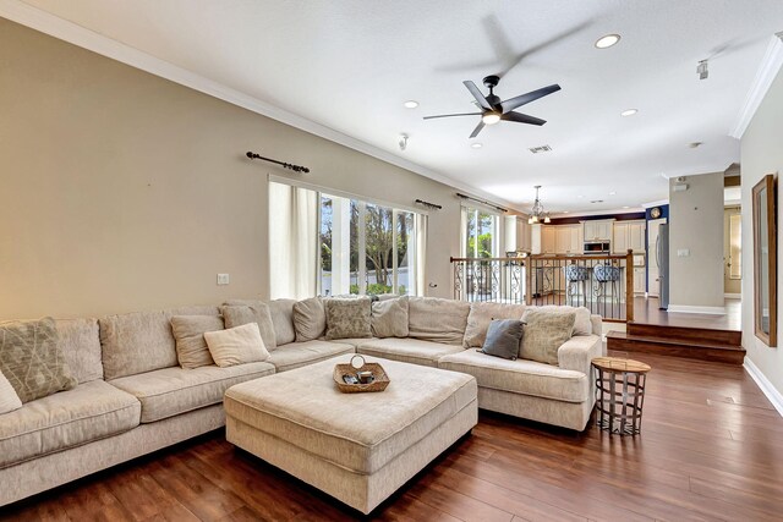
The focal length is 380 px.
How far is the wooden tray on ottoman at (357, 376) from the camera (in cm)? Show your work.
Edges: (332, 375), (387, 375)
Physical size ≈ 37.3 cm
Apparent size = 387 - 332 = 55 px
Distance from the camera = focal length · physical size / apparent size = 380 · 37.3 / 55 = 257.7 cm
